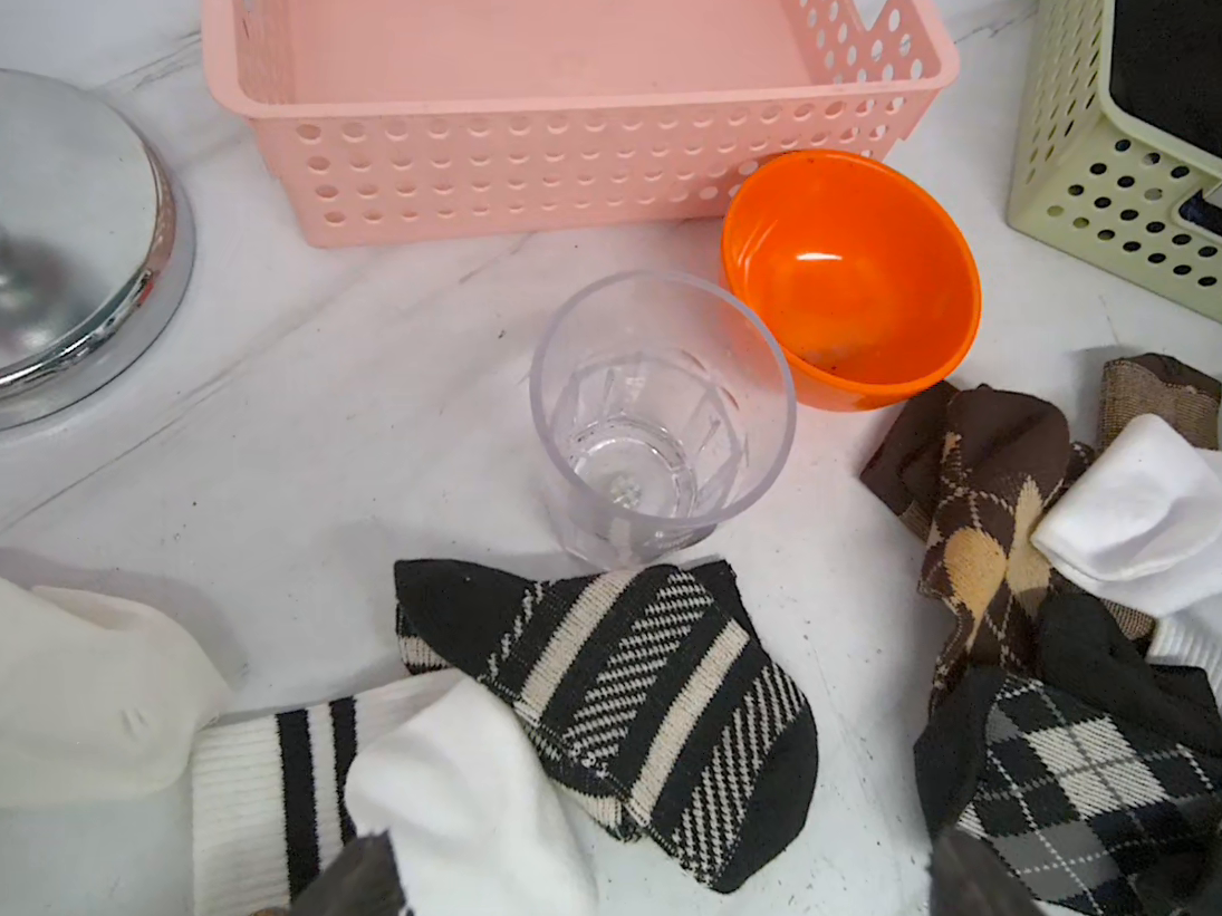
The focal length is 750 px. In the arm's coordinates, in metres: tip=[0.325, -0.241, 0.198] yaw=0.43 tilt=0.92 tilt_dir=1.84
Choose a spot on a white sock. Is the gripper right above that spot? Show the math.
White sock: pixel (492, 811)
Going straight down, the gripper lands at: (533, 832)
Offset right in the picture ≈ -0.013 m
Offset up in the picture ≈ 0.006 m
Picture right, in the arm's axes = (cos(yaw), sin(yaw)) = (cos(0.43), sin(0.43)) = (0.909, 0.417)
Picture up, in the arm's axes = (-sin(yaw), cos(yaw)) = (-0.417, 0.909)
Move = offset right · picture right + offset up · picture up = -0.013 · (0.909, 0.417) + 0.006 · (-0.417, 0.909) = (-0.014, 0.000) m
New position = tip + move = (0.325, -0.241) + (-0.014, 0.000) = (0.311, -0.241) m
Distance to move = √((-0.014)² + 0.000²) = 0.014 m
Lined up (within 0.02 m)? 0.014 < 0.02, so yes
